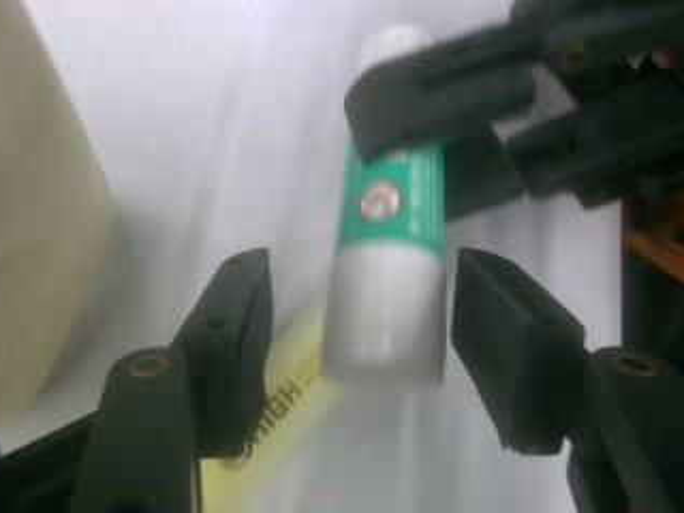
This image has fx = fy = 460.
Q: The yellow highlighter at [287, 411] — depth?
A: 12.8 cm
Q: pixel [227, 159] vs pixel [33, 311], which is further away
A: pixel [227, 159]
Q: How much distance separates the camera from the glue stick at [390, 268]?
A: 9.7 cm
